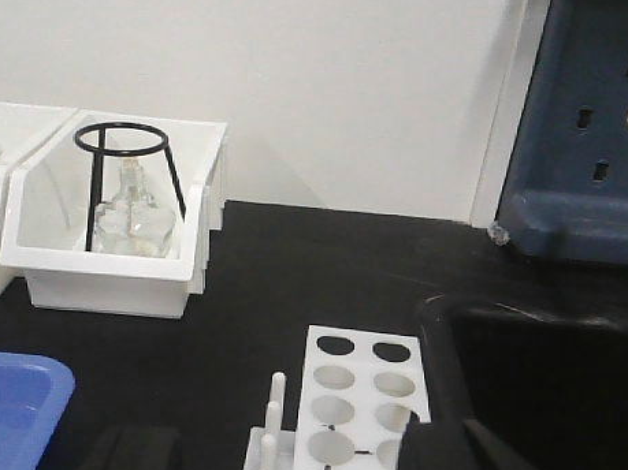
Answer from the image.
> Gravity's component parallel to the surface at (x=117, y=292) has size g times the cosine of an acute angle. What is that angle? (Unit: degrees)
9
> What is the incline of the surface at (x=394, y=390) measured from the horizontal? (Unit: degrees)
2
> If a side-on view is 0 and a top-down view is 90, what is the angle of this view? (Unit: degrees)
26
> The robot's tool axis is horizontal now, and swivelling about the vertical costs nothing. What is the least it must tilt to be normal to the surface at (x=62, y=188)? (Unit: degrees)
3
